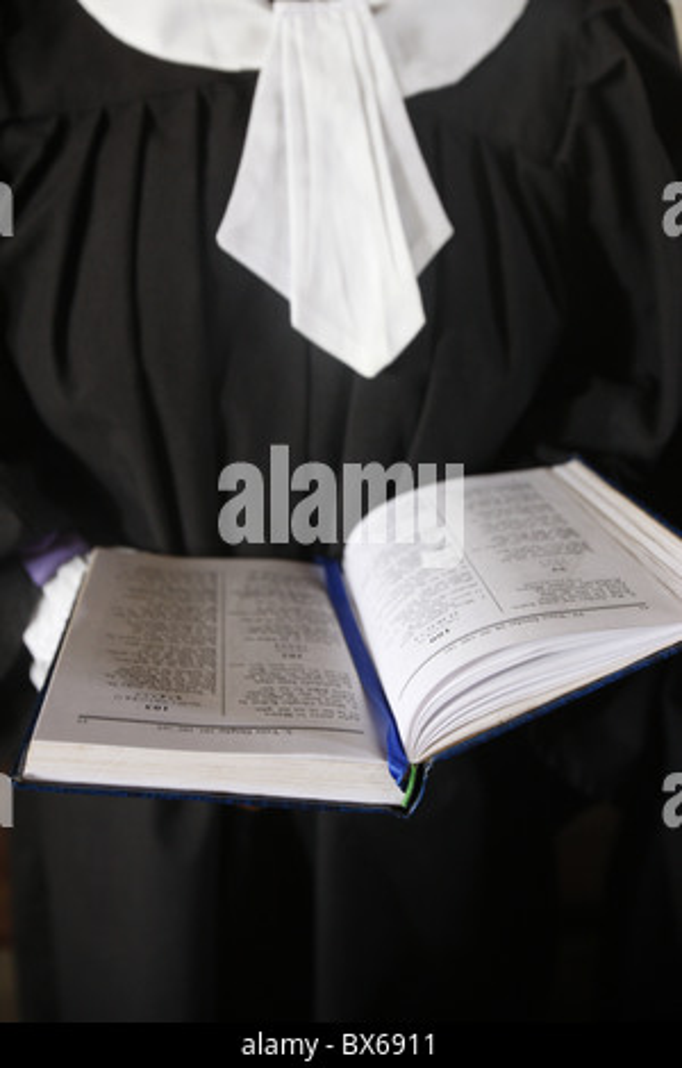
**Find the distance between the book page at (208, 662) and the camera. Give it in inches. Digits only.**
29.5

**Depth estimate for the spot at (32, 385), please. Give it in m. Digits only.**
0.837

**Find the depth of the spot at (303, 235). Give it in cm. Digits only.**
80.7

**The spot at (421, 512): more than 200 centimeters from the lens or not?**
no

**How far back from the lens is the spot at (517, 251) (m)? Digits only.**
0.858

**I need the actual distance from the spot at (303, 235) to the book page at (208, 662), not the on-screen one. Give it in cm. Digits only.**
24.7

